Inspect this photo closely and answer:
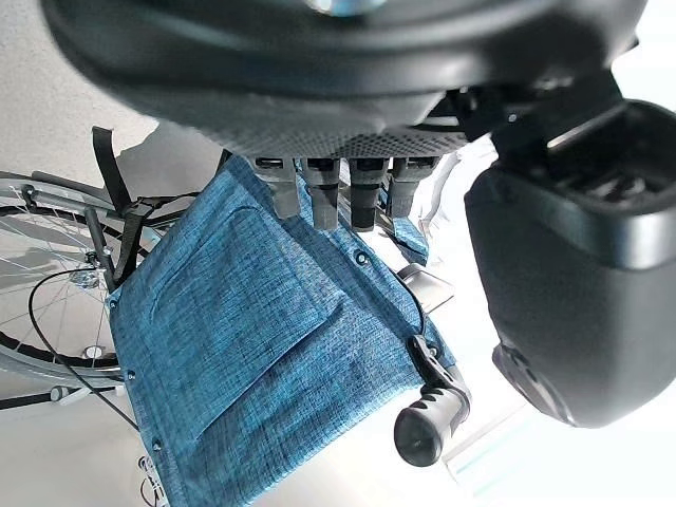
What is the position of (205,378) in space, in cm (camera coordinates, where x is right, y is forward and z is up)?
(-18.5, 40.2, -14.2)

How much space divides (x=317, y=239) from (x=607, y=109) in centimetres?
35.3

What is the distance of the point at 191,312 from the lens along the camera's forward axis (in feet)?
1.431

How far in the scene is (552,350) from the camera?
0.070 metres

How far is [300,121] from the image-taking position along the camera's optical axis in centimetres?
6.3

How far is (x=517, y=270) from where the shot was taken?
0.067m

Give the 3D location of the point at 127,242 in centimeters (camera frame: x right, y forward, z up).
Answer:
(-38.9, 55.2, 4.1)

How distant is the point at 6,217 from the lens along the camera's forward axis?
25.01 inches

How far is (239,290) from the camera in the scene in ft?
1.336

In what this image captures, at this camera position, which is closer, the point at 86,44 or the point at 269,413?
the point at 86,44

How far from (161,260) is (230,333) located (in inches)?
6.94

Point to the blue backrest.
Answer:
(255, 360)

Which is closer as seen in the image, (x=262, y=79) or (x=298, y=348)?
(x=262, y=79)

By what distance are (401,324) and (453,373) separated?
0.224 feet

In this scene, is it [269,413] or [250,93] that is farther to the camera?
[269,413]

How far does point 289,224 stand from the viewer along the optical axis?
1.345 ft

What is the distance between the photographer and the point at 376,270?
1.186 ft

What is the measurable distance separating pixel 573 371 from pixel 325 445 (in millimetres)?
311
